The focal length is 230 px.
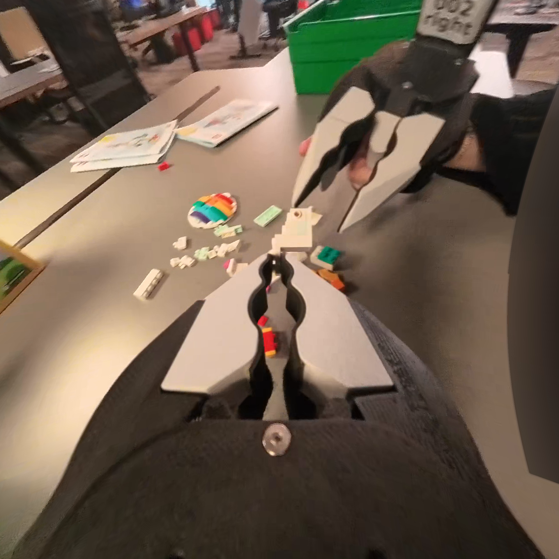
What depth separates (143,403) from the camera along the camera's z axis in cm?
6.0

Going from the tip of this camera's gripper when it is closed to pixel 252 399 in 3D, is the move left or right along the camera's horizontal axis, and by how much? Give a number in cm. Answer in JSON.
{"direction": "left", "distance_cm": 2.0}

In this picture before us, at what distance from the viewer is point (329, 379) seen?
66mm

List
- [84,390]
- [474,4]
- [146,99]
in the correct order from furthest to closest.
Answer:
[146,99] > [84,390] > [474,4]

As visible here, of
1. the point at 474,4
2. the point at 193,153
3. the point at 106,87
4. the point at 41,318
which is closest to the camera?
the point at 474,4

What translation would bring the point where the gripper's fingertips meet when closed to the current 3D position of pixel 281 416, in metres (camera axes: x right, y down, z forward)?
(0.001, 0.111, 0.012)

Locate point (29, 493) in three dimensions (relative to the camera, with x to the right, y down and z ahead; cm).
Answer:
(-17.0, 14.6, 16.0)

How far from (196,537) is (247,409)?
5.57 inches

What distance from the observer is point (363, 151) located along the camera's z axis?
0.693ft

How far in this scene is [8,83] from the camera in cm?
168.2

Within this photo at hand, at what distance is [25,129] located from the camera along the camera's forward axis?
324.1 centimetres

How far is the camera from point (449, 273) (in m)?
0.21

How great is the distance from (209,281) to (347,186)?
0.21 m

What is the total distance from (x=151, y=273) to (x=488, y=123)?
14.42 inches

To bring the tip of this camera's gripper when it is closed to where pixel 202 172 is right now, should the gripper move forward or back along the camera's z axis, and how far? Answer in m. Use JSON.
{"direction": "forward", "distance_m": 0.216}

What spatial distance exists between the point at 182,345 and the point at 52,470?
0.635ft

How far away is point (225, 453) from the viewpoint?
4.8cm

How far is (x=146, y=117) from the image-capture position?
543 millimetres

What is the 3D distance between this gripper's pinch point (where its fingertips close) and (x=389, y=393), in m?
0.10

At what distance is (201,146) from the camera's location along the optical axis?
42.0 cm

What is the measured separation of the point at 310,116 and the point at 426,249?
0.34 meters

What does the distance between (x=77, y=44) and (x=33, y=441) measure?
7.293 feet

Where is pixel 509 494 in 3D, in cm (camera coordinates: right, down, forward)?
(12.5, 11.6, 12.7)

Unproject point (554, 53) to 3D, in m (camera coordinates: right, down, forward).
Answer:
(2.676, -2.202, 2.285)

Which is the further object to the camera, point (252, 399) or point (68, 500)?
point (252, 399)

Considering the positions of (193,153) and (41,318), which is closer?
(41,318)
